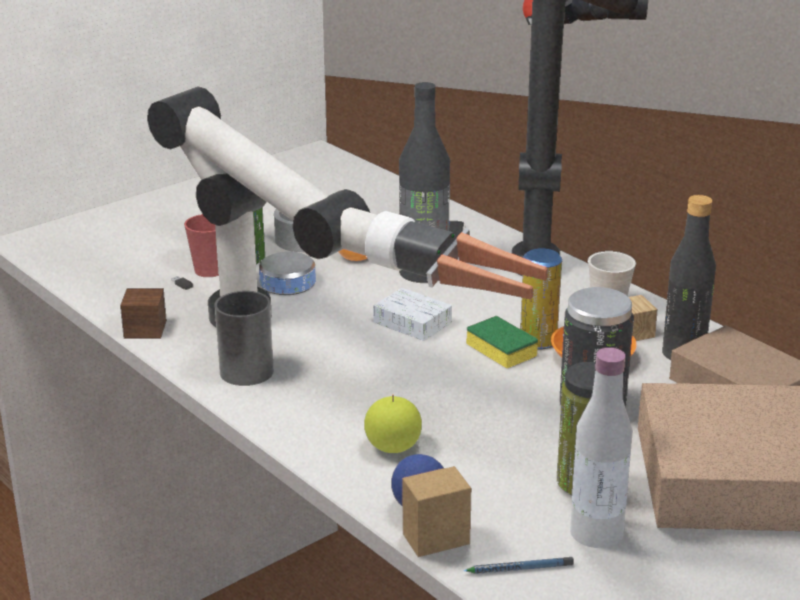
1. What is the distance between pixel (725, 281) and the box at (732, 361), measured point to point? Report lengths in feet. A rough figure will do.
8 ft
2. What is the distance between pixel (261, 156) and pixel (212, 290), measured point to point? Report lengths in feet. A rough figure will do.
1 ft
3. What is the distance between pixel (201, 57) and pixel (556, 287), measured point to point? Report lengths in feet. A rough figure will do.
3 ft
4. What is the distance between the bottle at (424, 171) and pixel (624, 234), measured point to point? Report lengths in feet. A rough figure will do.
8 ft
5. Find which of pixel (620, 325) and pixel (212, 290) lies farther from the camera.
pixel (212, 290)
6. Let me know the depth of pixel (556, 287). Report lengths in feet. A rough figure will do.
6 ft
